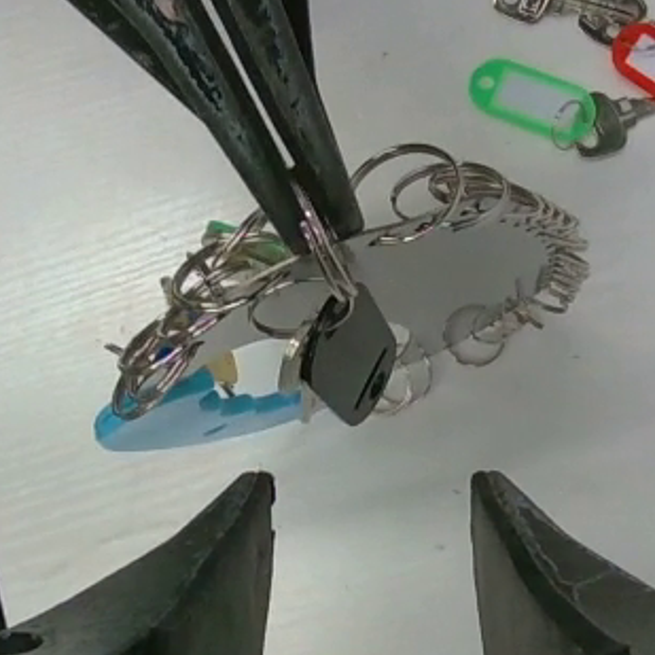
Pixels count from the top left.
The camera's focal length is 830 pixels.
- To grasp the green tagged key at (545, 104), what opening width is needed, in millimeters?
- The breadth of the green tagged key at (545, 104) is about 23 mm.
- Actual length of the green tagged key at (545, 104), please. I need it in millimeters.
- The span of the green tagged key at (545, 104) along its longest direction is 48 mm.
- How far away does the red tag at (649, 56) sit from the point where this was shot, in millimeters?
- Relative to the camera, the red tag at (649, 56) sits at a depth of 307 mm.
